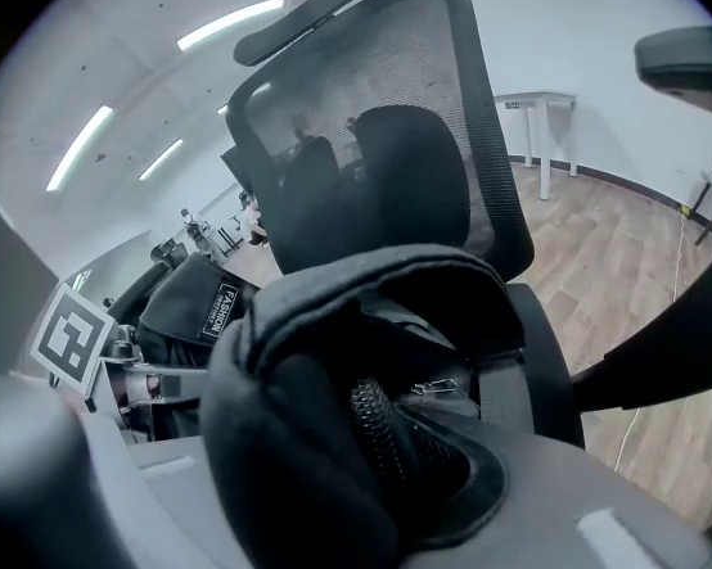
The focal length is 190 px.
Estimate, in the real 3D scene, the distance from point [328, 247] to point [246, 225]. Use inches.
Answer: 129.2 inches
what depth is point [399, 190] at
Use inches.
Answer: 10.5 inches
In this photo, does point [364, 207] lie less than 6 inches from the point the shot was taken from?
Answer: no
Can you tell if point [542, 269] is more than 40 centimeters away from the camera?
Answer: yes
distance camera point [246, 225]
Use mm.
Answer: 2980 millimeters
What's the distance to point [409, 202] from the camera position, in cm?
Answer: 26.7 centimeters
